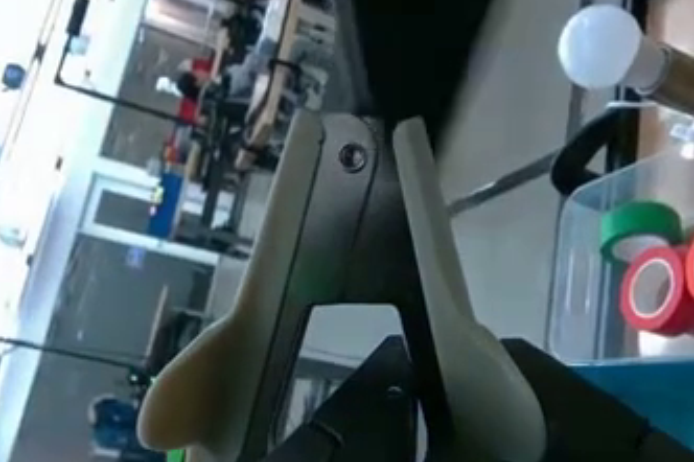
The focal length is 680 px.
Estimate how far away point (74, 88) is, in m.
3.93
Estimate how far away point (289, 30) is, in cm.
347.6
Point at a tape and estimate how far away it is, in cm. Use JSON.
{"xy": [640, 226], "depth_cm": 50.6}
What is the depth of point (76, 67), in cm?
395.7
